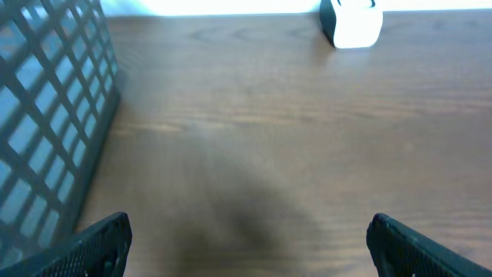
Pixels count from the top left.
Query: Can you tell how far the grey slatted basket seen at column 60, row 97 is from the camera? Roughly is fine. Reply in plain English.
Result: About 21 cm.
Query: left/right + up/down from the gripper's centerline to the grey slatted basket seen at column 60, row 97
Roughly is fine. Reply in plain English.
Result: 16 cm to the left and 1 cm up.
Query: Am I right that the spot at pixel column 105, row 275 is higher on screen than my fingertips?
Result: No.
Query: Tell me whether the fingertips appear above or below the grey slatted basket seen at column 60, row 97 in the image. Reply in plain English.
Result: The fingertips appear below the grey slatted basket seen at column 60, row 97 in the image.
